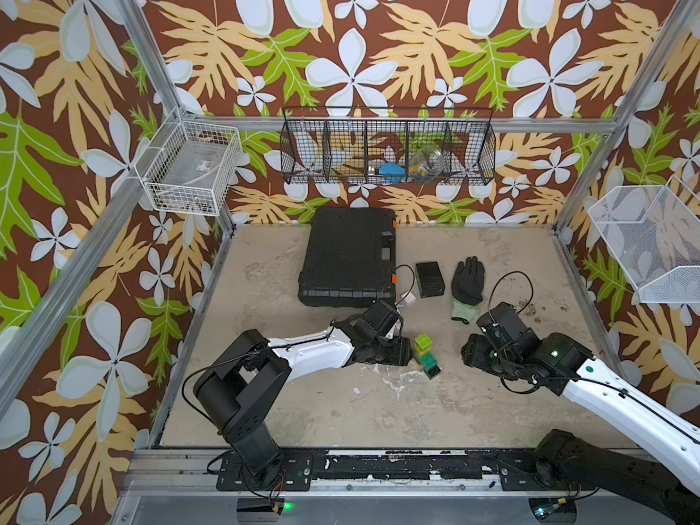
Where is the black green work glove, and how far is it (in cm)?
(468, 283), 105.9 cm
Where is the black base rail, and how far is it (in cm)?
(252, 470), 62.2 cm
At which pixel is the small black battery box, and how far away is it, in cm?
(431, 284), 101.3 cm
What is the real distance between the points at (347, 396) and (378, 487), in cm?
20.6
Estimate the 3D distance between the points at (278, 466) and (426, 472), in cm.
32.3
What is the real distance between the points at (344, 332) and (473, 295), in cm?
50.9
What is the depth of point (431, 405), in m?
0.849
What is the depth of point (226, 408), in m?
0.455
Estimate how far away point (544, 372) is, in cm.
51.8
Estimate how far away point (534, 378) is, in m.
0.531
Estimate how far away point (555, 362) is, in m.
0.515
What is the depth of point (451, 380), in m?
0.889
